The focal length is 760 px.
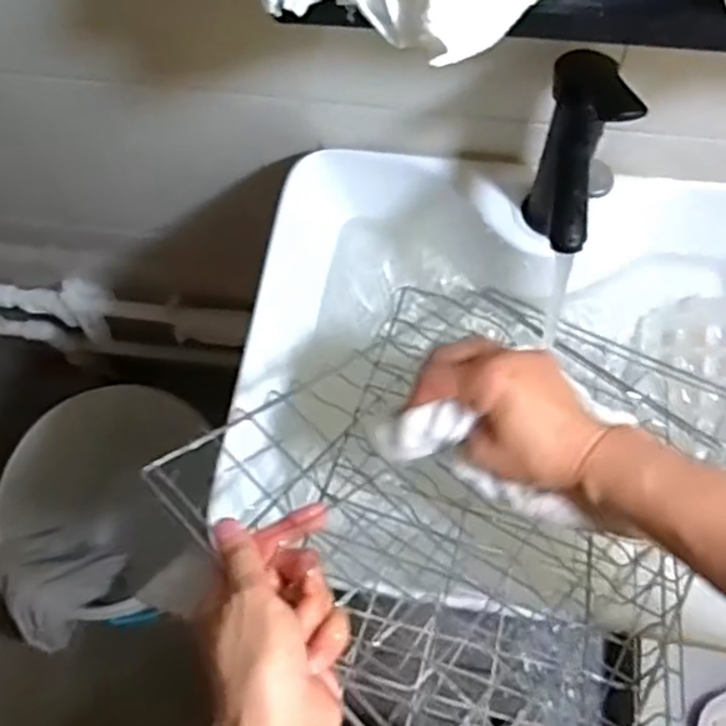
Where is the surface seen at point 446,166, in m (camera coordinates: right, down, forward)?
(0.076, -0.179, 0.664)

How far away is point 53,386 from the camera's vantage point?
1626mm

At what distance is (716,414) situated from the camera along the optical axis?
63.3cm

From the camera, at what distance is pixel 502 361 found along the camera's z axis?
0.473 metres

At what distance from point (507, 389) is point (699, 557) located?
5.35 inches

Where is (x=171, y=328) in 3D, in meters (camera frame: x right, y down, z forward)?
(-0.281, -0.057, 1.139)

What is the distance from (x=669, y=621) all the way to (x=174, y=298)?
0.812m

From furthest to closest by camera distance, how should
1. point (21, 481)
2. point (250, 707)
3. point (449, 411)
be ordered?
point (21, 481), point (449, 411), point (250, 707)

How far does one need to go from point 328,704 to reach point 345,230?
1.482ft

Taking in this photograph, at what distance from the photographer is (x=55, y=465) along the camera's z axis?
111.1 cm

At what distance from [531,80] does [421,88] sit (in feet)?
0.307

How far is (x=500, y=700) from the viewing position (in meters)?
0.503

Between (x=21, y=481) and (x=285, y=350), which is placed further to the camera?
(x=21, y=481)

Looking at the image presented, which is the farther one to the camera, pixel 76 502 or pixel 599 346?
pixel 76 502

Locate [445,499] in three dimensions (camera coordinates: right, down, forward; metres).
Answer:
(0.060, 0.095, 0.560)

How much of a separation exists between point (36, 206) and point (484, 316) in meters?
0.658

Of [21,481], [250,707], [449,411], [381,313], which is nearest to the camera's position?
[250,707]

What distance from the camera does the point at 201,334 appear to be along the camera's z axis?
1144 millimetres

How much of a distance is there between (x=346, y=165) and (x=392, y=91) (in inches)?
4.72

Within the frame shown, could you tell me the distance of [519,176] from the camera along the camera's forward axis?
650 millimetres

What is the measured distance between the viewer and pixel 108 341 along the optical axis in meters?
1.148

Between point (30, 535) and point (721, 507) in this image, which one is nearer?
point (721, 507)

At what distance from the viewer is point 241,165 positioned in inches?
30.59
